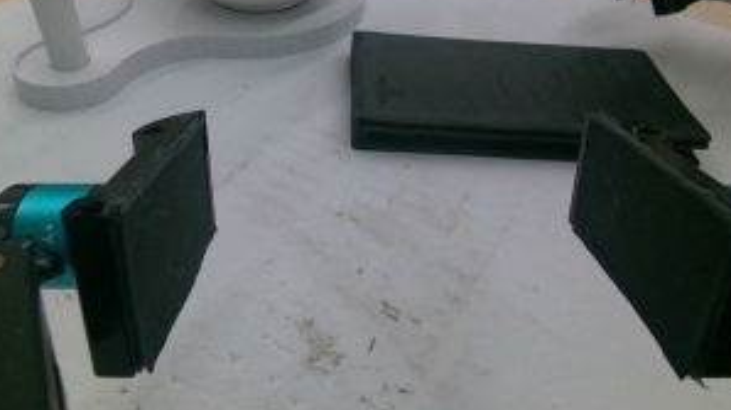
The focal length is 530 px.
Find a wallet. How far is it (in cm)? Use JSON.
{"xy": [452, 96], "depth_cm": 28.5}
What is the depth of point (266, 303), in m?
0.20
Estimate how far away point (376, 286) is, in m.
0.21
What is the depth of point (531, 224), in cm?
24.2
